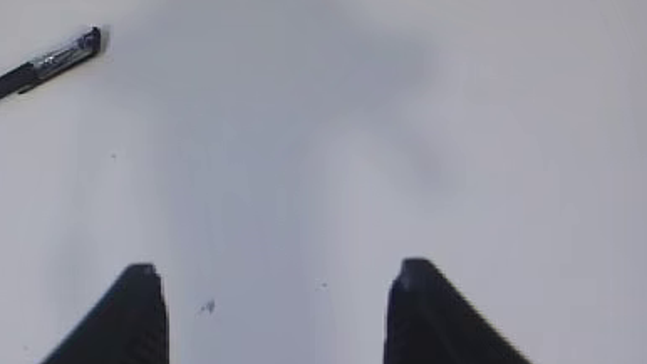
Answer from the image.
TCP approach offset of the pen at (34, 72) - 292 mm
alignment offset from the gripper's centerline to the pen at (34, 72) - 114 mm to the left, then 81 mm down
